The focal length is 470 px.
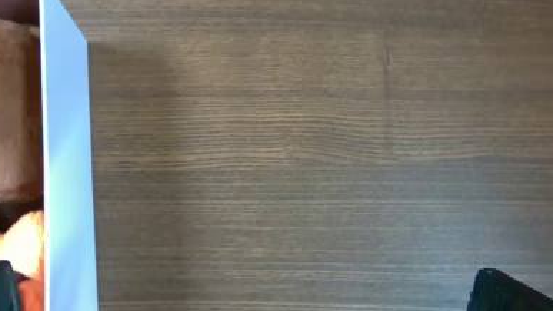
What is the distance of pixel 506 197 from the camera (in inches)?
13.35

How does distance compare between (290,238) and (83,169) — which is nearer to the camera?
(83,169)

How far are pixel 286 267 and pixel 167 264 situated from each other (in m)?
0.077

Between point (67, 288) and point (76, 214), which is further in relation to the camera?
point (76, 214)

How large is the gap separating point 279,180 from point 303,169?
0.019 meters

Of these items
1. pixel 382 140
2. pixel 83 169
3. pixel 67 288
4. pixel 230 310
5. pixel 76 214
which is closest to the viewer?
pixel 67 288

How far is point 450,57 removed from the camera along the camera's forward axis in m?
0.352

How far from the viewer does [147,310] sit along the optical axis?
0.972 ft

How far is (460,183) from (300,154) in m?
0.115

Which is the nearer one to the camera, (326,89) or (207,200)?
(207,200)

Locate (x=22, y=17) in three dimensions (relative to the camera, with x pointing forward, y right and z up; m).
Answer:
(0.260, -0.151, 0.081)

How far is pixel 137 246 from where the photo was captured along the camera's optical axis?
30.1cm

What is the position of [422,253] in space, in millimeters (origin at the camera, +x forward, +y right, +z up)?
(325, 98, -65)

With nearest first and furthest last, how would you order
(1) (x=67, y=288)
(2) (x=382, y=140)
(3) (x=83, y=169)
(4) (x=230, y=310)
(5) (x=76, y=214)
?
(1) (x=67, y=288) → (5) (x=76, y=214) → (3) (x=83, y=169) → (4) (x=230, y=310) → (2) (x=382, y=140)

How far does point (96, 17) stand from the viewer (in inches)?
12.68

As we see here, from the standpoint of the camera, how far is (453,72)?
350 millimetres

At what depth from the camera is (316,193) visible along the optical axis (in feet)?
1.057

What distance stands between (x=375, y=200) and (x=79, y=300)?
195mm

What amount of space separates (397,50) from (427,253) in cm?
14.7

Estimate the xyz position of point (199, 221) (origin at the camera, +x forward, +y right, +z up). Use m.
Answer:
(0.309, -0.051, -0.043)

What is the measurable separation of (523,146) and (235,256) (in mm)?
223

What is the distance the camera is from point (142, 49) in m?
0.323

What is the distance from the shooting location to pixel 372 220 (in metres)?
0.324
